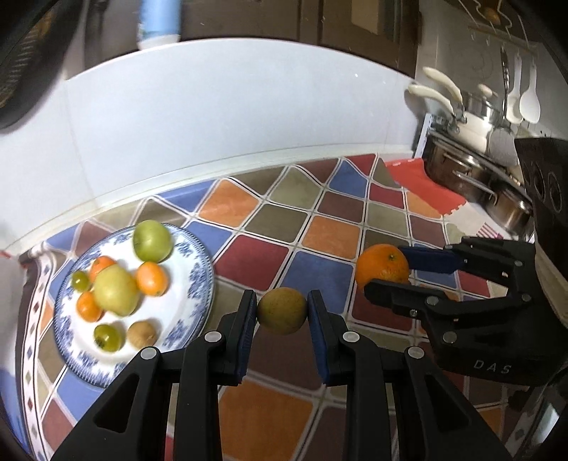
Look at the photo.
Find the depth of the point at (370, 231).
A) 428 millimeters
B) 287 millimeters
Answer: B) 287 millimeters
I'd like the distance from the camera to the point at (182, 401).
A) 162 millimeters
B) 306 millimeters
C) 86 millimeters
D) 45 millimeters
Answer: D) 45 millimeters
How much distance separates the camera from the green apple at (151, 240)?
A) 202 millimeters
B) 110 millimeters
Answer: A) 202 millimeters
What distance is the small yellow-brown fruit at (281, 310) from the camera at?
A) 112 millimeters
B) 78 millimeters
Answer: A) 112 millimeters
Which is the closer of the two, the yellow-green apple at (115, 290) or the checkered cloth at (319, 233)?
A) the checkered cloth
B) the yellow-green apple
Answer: B) the yellow-green apple
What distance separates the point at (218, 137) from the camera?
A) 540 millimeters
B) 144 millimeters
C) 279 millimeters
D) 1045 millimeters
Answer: C) 279 millimeters
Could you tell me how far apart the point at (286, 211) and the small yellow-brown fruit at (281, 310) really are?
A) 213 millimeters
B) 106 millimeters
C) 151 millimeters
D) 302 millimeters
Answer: A) 213 millimeters
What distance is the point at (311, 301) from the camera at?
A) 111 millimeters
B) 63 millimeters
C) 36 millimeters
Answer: A) 111 millimeters
